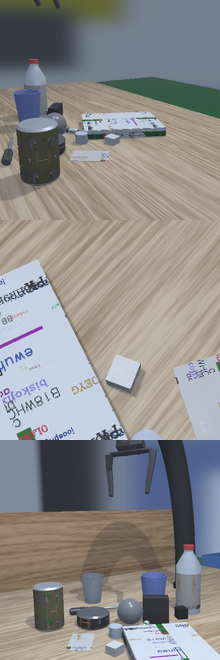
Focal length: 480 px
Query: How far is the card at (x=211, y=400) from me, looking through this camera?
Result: The camera is 48.2 cm from the card at (x=211, y=400).
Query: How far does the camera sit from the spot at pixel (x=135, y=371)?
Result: Estimated at 48.1 cm.
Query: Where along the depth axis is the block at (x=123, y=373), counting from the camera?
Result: Roughly 48.1 cm from the viewpoint.
